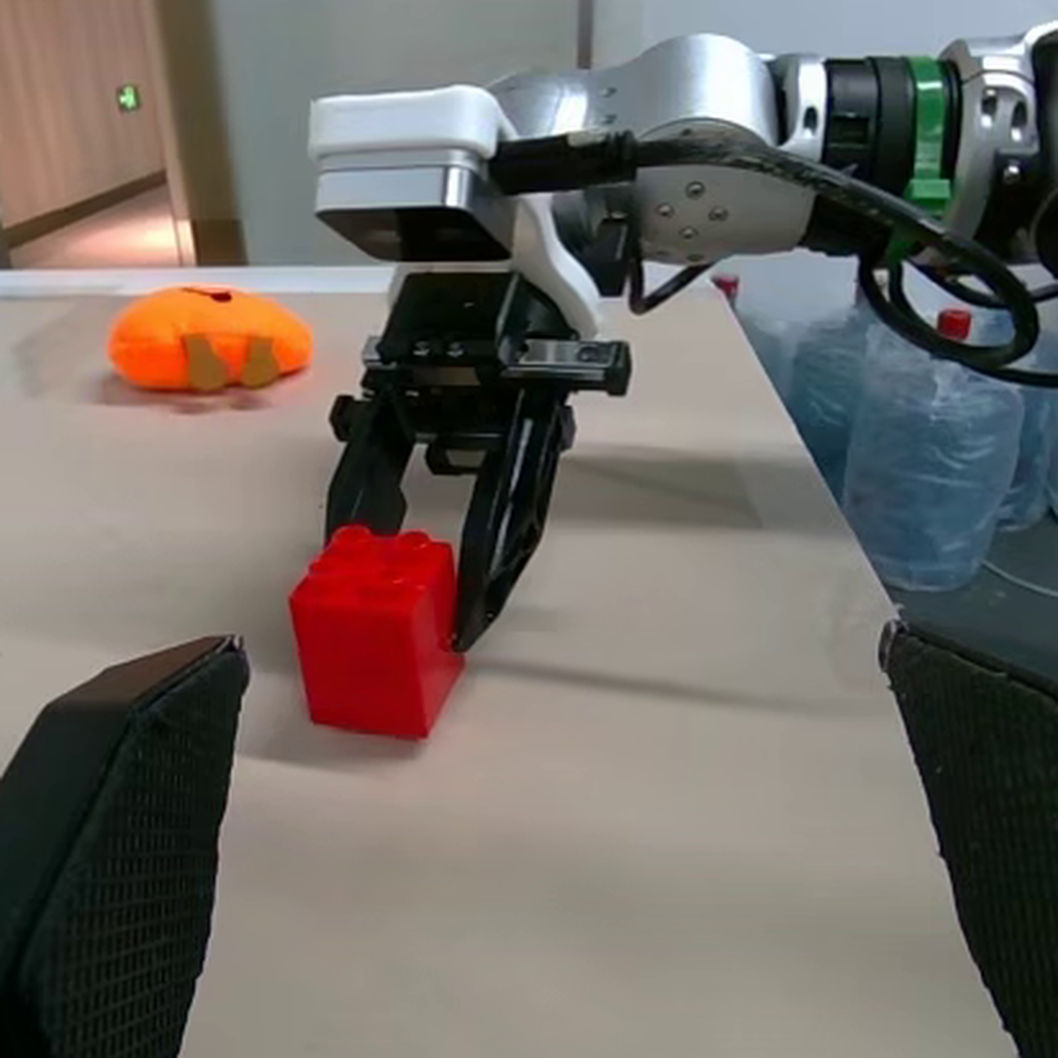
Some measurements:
What's the minimum gripper opening that fits around the red cube? Answer in mm.
=> 38 mm
